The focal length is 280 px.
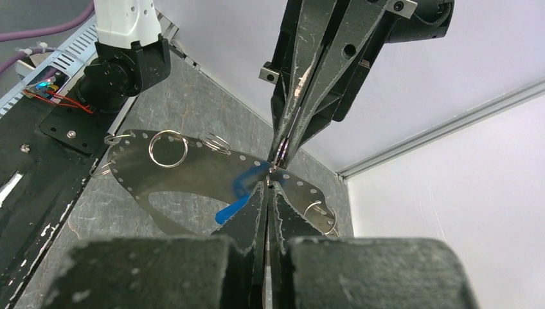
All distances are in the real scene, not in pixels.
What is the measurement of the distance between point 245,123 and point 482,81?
0.62 metres

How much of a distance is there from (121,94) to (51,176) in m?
0.14

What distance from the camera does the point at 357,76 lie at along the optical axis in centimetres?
20.1

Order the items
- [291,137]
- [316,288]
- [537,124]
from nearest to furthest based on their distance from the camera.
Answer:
[316,288] → [291,137] → [537,124]

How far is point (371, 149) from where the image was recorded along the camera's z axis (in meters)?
0.93

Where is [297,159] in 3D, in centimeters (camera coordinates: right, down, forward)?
(7.7, 1.3, 80.5)

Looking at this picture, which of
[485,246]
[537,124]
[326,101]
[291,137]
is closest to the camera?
[291,137]

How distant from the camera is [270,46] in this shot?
0.69 meters

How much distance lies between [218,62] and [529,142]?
80.2cm

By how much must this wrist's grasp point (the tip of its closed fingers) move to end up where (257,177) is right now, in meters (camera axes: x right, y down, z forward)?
(-0.007, -0.003, 0.020)

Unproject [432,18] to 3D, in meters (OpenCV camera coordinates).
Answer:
(0.135, -0.114, 0.230)

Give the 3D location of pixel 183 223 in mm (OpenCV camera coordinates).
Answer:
(-144, 112, 455)

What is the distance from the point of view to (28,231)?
1.022 ft

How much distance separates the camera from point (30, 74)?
38.3 cm

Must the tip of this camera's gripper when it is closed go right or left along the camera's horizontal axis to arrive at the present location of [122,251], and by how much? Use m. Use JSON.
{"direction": "left", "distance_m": 0.016}

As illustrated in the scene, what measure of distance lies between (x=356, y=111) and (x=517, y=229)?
465 mm

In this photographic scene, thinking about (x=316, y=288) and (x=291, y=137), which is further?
(x=291, y=137)

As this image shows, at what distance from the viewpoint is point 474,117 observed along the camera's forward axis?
78.1 cm

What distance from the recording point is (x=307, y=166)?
824mm

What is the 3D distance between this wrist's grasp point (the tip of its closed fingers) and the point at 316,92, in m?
0.06

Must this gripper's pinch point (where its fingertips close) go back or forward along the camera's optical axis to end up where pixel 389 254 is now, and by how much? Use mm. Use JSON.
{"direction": "back", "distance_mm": 117}

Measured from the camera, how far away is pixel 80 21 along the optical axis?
0.48 meters

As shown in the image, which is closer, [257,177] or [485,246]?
[257,177]

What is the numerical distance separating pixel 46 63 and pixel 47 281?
30.4 centimetres

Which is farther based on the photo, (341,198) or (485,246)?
(341,198)

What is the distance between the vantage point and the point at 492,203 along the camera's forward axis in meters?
0.67

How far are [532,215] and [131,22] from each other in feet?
2.75
